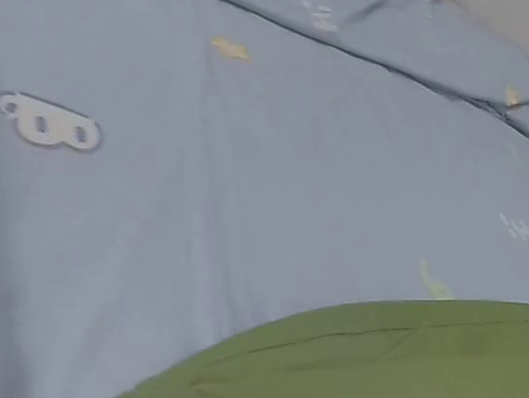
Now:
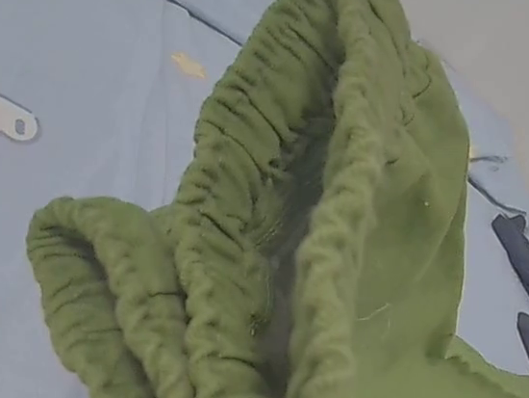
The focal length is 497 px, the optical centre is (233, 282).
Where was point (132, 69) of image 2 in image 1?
[177, 60]
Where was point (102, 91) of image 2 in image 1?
[153, 86]
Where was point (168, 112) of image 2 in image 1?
[222, 98]
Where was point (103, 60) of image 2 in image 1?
[146, 55]
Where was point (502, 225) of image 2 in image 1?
out of view
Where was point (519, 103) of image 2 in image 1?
out of view
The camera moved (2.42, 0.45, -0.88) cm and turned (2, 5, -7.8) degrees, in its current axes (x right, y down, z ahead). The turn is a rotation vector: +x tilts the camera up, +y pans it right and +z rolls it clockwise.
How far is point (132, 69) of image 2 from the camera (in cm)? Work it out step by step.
In image 1: (177, 60)
Lens distortion: too large to triangulate
Depth ≈ 32.2 cm
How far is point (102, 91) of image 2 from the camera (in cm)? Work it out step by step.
In image 1: (153, 86)
Lens distortion: too large to triangulate
Depth ≈ 28.7 cm
